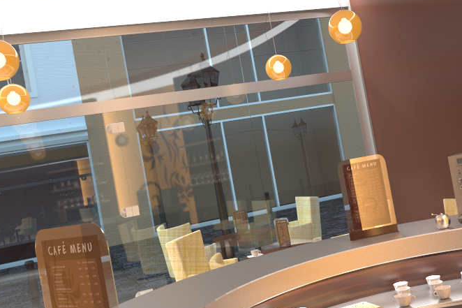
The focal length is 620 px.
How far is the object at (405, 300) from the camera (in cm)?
281.8
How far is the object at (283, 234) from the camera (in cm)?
617.1
